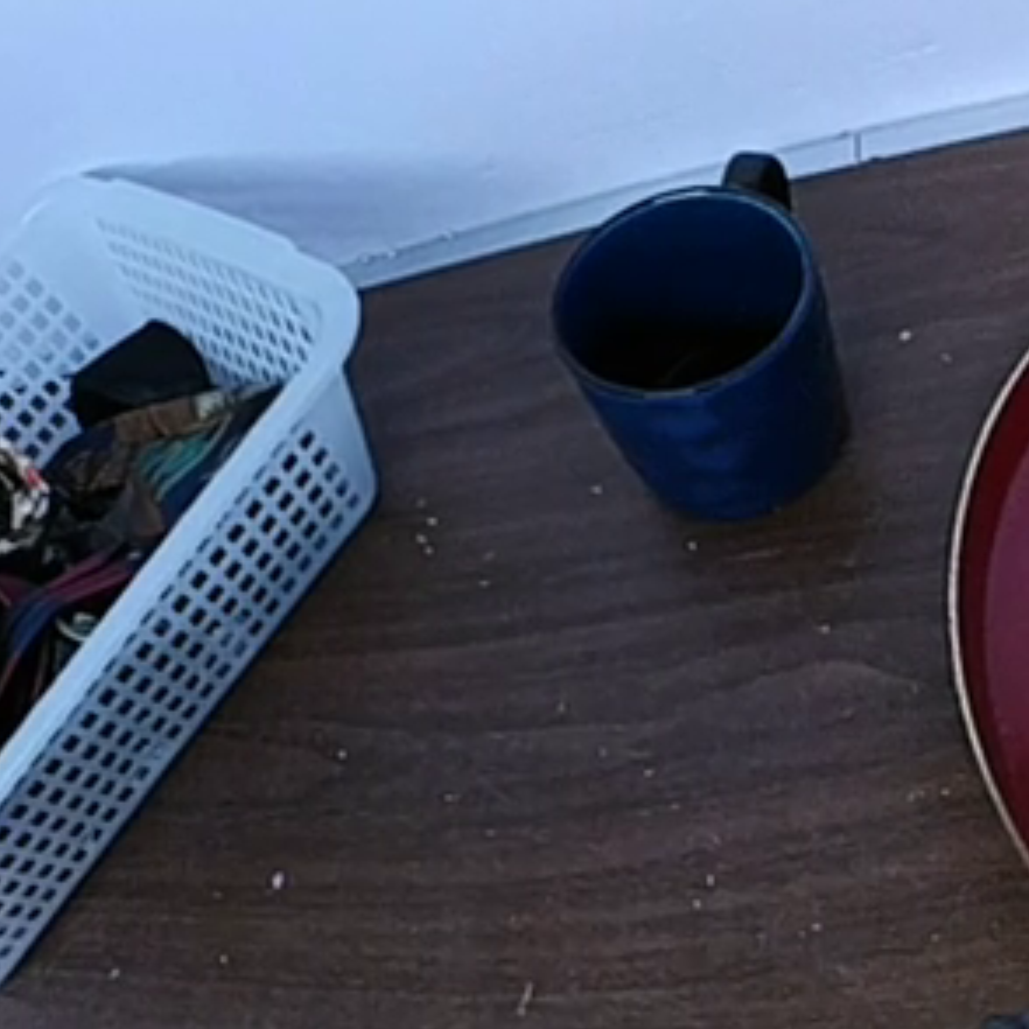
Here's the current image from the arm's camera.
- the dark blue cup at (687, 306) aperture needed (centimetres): 8.0
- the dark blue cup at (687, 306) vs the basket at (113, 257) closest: dark blue cup
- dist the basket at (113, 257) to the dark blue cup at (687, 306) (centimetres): 28.7
